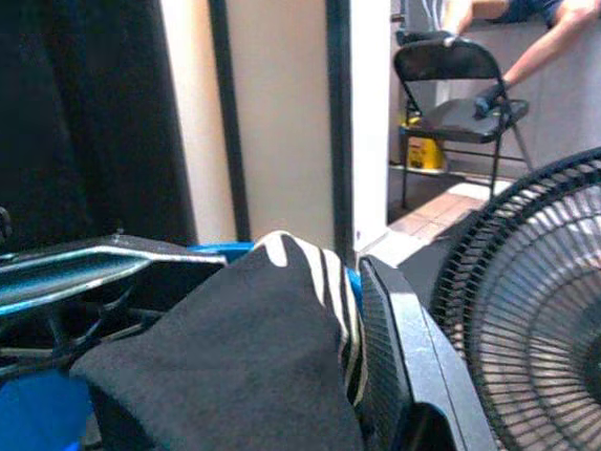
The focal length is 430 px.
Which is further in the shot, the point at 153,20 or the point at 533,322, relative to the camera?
the point at 153,20

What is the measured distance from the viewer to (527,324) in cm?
37.2

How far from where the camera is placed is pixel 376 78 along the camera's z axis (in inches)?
46.85

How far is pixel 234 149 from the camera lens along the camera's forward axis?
1064 mm

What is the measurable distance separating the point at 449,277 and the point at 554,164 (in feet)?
0.432

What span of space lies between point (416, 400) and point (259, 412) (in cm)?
2.9

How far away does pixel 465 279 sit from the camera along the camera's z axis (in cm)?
40.1

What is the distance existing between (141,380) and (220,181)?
38.60 inches

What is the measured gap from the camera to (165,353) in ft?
0.302

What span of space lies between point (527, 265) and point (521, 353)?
7.6 cm

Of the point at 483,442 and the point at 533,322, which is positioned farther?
the point at 533,322

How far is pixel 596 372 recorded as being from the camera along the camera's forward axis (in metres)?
0.334

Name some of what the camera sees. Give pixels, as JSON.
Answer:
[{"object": "folding chair", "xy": [455, 82]}]

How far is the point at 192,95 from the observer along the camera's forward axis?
0.899m

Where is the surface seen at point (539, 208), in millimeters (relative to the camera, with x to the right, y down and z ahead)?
(202, -15, 364)

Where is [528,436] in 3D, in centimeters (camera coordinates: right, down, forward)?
(19.1, 17.8, 37.0)

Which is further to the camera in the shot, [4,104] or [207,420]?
[4,104]

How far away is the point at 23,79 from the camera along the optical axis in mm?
419
